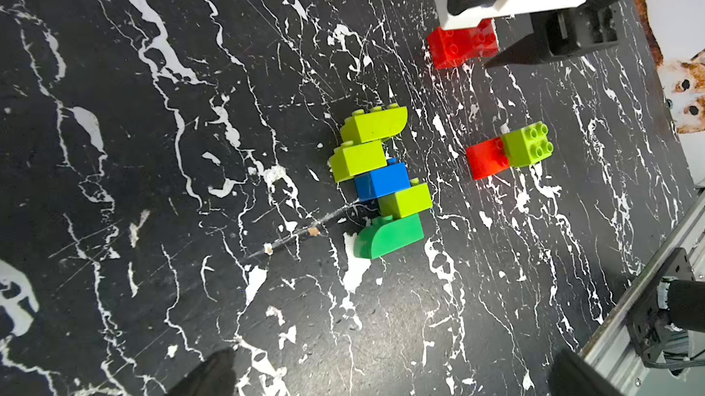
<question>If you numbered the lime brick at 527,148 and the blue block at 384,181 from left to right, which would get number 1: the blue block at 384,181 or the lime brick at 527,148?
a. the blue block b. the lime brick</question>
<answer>a. the blue block</answer>
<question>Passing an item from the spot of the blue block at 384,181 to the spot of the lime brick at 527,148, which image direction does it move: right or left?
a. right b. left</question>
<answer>a. right</answer>
